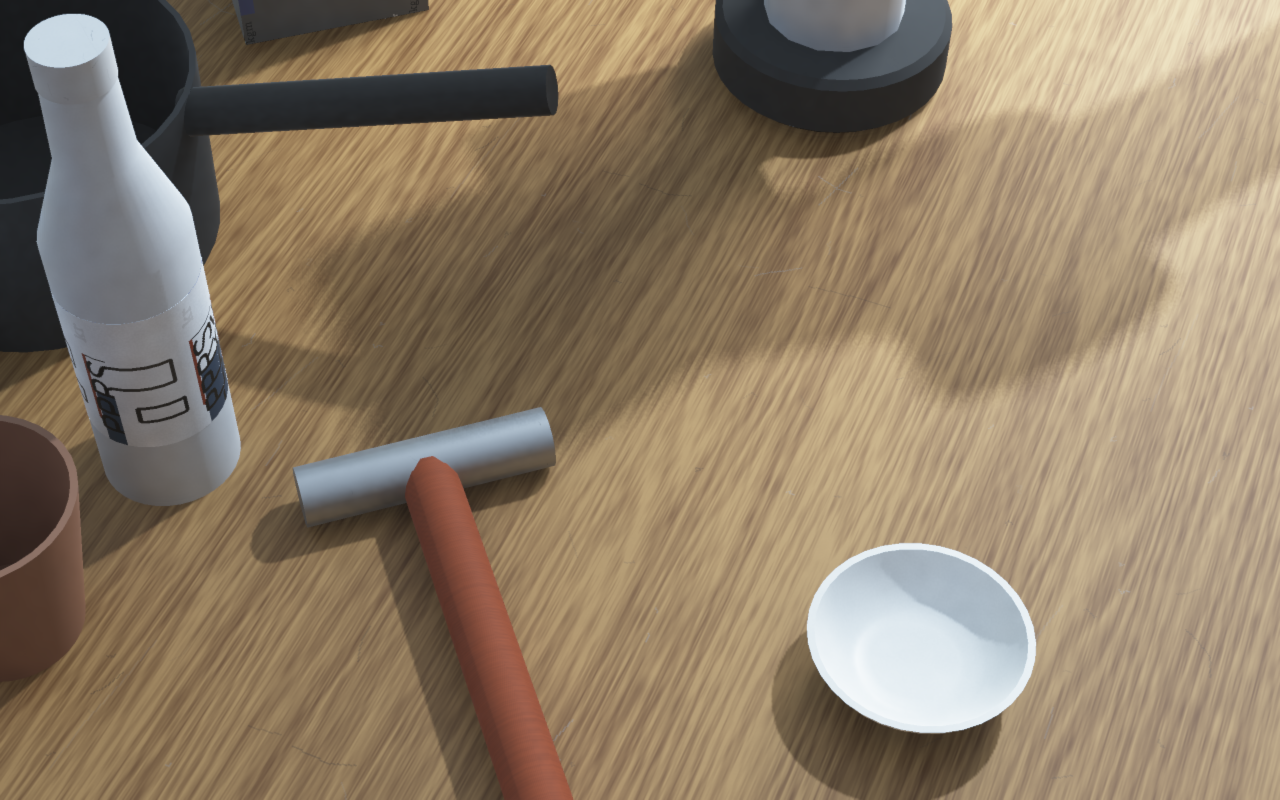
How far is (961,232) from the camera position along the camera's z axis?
3.263 feet

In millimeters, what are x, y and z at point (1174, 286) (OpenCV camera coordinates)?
(256, -54, 972)

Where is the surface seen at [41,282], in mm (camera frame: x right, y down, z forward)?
(-266, -52, 903)

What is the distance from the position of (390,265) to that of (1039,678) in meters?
0.366

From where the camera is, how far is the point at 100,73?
0.723 meters

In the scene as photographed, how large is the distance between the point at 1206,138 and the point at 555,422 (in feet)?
1.253

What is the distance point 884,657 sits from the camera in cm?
82.6

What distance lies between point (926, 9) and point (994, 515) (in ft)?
1.005

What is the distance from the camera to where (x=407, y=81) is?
0.890m

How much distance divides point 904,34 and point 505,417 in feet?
1.041

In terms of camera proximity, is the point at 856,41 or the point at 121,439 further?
the point at 856,41

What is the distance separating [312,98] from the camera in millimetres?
897

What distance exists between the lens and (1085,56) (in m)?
1.084

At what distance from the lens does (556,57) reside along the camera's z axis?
42.46 inches

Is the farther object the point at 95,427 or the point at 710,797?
the point at 95,427

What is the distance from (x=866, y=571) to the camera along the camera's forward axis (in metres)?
0.837

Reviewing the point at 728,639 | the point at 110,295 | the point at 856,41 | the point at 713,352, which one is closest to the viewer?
the point at 110,295

